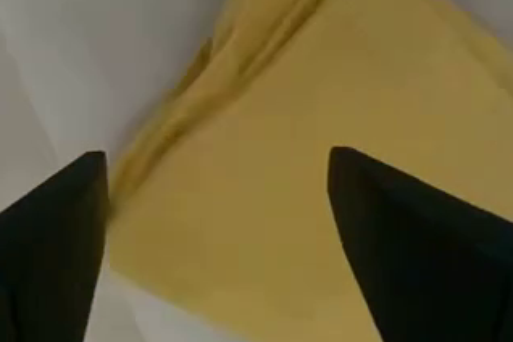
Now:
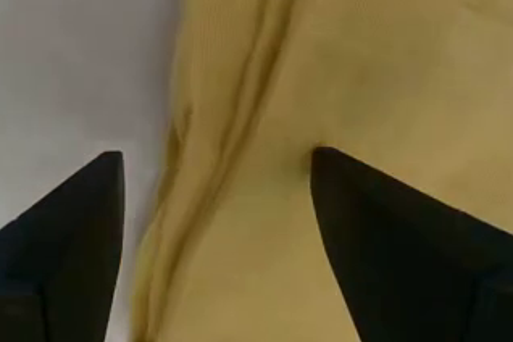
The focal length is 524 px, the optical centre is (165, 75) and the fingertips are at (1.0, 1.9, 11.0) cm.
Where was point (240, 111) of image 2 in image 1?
[268, 45]
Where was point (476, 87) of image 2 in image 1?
[435, 104]
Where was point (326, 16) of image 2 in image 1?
[352, 3]
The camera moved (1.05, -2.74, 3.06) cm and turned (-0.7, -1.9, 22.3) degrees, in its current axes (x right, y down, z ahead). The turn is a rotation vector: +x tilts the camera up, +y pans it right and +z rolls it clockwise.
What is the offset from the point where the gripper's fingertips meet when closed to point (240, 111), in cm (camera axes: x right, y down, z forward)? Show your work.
In image 1: (268, 45)
Lens distortion: small
With the camera's turn undone = (268, 45) rotated by (0.7, 1.9, -22.3) degrees = (265, -2)
Disparity in y = -2 - 111 = -113 px
Pixels from centre = -2 - 75 = -77 px
Depth = (focal length · move down - pixels from centre · move ahead) / disparity = (524 · (-2.74) - (-77) · 3.06) / (-113) = (-1435.76 - (-235.62)) / (-113) = -1200.14 / (-113) = 10.6 cm
Right of the camera = (x - centre x) · depth / focal length = (240 - 165) · 10.6 / 524 = 1.5 cm
Down from the camera = (y - centre y) · depth / focal length = (111 - 75) · 10.6 / 524 = 0.7 cm
From the fingertips = (right, down, depth) - fingertips = (1.5, 0.7, 10.6) - (1.0, 1.9, 11.0) = (0.5, -1.2, -0.4) cm
If I closed now, would that point be between the fingertips? maybe
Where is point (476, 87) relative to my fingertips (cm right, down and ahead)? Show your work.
In image 1: (435, 104)
Lens distortion: small
With the camera's turn undone = (435, 104) rotated by (0.7, 1.9, -22.3) degrees = (446, -12)
Disparity in y = -12 - 87 = -99 px
Pixels from centre = -12 - 75 = -87 px
Depth = (focal length · move down - pixels from centre · move ahead) / disparity = (524 · (-2.74) - (-87) · 3.06) / (-99) = (-1435.76 - (-266.22)) / (-99) = -1169.54 / (-99) = 11.8 cm
Right of the camera = (x - centre x) · depth / focal length = (476 - 165) · 11.8 / 524 = 7.0 cm
Down from the camera = (y - centre y) · depth / focal length = (87 - 75) · 11.8 / 524 = 0.3 cm
From the fingertips = (right, down, depth) - fingertips = (7.0, 0.3, 11.8) - (1.0, 1.9, 11.0) = (6.0, -1.6, 0.8) cm
If I closed now, would that point be between the fingertips? no
